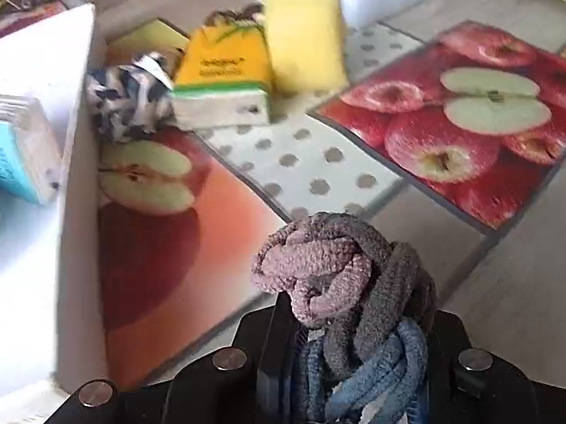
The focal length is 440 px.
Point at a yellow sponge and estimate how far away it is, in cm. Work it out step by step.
Position in the image: (304, 37)
Endpoints: (267, 44), (344, 37)
Size in pixels = sqrt((344 - 267)^2 + (44 - 37)^2) = 77 px
True size: about 4.2 cm
Depth = focal length * true size / size in pixels = 440 * 4.2 / 77 = 24.0 cm
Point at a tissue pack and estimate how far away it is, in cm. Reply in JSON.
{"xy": [6, 148], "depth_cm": 16.5}
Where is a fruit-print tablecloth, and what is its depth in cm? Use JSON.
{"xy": [498, 220], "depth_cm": 18.4}
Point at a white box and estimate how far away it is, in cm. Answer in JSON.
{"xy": [82, 134], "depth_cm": 18.4}
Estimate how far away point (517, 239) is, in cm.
17.6
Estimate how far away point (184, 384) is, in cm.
6.8
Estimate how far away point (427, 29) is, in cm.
30.5
